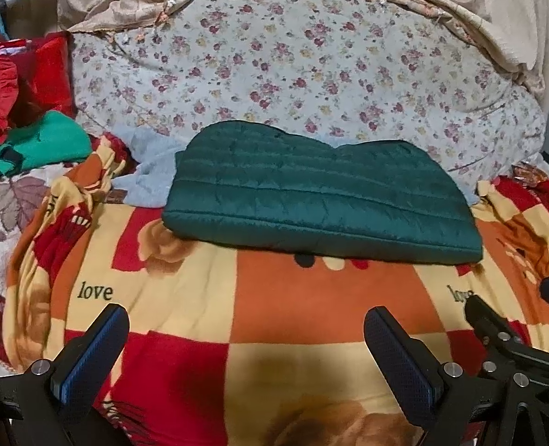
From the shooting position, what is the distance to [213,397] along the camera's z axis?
0.220 metres

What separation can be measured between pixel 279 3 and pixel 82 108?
0.571 metres

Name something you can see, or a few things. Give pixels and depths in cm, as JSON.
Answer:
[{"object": "blanket", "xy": [324, 295], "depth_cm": 31.6}]

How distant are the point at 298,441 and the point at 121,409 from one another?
0.581ft

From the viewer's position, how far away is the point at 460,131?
0.628m

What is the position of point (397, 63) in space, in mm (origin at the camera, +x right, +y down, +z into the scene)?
(318, -398, 587)

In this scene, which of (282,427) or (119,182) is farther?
(119,182)

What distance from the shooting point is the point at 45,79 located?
0.454 meters

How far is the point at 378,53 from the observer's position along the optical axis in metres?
0.578

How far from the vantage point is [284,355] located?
0.837 feet

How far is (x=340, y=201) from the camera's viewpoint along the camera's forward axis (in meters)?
0.330

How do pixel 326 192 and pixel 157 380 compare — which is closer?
pixel 157 380

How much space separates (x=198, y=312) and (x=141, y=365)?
0.081m

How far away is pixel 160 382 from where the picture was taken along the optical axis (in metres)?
0.217

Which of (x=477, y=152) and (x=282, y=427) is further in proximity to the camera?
(x=477, y=152)

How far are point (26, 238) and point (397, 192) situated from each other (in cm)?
52.8

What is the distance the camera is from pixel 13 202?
11.84 inches

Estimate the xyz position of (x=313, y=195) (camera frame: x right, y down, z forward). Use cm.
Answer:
(4.6, -3.2, 33.3)
